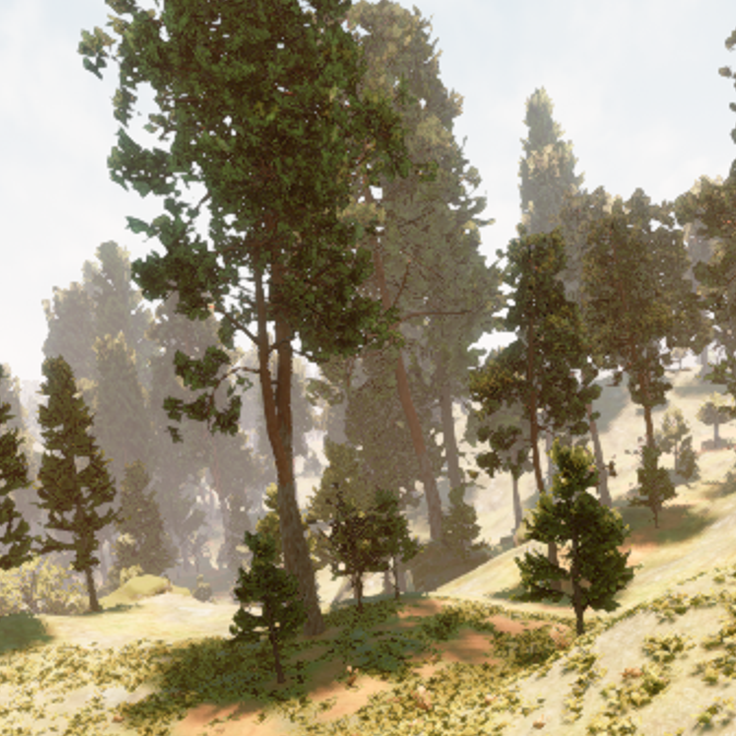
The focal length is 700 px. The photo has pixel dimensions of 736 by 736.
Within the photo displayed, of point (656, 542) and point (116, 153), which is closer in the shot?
point (116, 153)

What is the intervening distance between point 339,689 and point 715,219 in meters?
51.1

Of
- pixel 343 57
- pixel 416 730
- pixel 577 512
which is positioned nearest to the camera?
pixel 416 730

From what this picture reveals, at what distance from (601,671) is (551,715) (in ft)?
4.96

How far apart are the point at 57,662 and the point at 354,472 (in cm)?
3487

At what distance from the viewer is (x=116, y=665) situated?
31.4 metres

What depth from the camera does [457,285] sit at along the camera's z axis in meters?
74.3

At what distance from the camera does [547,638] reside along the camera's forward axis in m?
30.6

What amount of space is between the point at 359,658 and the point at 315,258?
19.3m

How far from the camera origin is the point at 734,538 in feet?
128

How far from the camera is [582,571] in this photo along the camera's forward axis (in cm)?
2618

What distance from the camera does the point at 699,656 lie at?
1273 cm

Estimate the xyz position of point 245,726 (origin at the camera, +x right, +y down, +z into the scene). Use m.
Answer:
(-4.46, 12.98, 23.41)

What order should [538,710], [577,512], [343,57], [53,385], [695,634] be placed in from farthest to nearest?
[53,385]
[343,57]
[577,512]
[538,710]
[695,634]

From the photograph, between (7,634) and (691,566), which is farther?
(691,566)

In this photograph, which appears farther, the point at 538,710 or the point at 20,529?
the point at 20,529

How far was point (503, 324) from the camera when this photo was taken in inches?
1910

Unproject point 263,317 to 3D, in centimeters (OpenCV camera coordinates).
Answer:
(-517, -214, 3573)

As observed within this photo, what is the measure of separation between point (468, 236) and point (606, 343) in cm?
2869

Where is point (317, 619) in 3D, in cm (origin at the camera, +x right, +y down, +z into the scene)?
(-250, 1246, 3280)

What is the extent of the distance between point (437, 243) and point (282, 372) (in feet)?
134

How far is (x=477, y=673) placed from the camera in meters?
25.0

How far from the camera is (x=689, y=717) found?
36.6 feet
